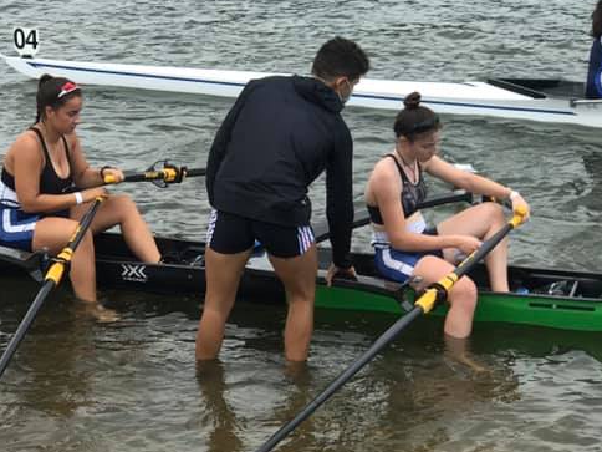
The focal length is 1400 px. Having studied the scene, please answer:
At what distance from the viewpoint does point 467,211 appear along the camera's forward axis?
9069 millimetres

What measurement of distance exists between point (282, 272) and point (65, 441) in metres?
1.57

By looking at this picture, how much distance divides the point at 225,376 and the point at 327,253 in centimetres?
161

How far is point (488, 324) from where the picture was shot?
363 inches

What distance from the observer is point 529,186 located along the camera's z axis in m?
12.8

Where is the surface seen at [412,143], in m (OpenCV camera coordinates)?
(0.67, -0.50, 8.47)

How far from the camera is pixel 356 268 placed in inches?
377

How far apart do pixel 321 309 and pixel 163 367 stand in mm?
1303

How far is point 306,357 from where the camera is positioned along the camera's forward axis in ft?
29.1

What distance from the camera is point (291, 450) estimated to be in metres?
7.72

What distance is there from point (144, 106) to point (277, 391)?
7.41 m

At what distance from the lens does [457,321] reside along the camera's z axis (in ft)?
29.4

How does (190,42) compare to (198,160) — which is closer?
(198,160)

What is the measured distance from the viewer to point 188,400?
8.36 metres

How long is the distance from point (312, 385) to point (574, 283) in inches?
79.9

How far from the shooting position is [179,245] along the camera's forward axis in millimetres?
10032

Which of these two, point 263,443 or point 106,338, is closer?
point 263,443

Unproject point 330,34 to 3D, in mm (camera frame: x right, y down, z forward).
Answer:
(374, -2462, 17985)

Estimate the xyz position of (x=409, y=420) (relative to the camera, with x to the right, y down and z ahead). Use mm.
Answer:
(630, 1125, 8128)

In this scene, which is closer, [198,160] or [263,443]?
[263,443]

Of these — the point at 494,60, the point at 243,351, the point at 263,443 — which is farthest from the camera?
the point at 494,60

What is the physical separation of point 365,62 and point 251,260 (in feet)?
8.35

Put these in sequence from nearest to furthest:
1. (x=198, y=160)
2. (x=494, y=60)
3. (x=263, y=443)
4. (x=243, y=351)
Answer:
(x=263, y=443)
(x=243, y=351)
(x=198, y=160)
(x=494, y=60)
